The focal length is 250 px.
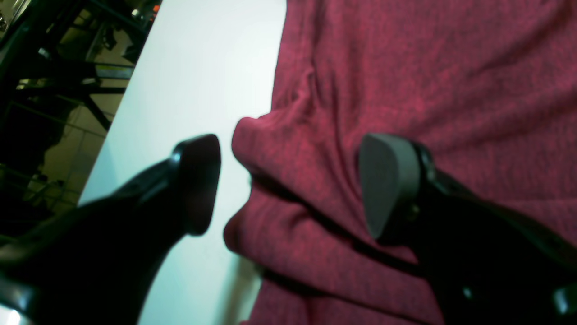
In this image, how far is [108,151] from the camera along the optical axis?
0.753 ft

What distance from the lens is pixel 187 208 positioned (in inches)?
3.16

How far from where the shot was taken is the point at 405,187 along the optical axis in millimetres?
72

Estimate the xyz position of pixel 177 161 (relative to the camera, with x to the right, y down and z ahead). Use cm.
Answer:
(-3.6, -0.1, 7.6)

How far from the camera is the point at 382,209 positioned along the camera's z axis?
82mm

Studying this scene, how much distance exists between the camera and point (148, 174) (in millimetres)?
76

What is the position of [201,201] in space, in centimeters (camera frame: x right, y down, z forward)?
(-3.4, 1.3, 9.0)

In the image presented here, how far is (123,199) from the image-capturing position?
63 mm

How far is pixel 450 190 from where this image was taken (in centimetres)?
6.9

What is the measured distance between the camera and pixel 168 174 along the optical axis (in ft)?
0.249

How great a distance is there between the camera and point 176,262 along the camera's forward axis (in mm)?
150

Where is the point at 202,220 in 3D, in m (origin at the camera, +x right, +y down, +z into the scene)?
(-0.034, 0.021, 0.090)
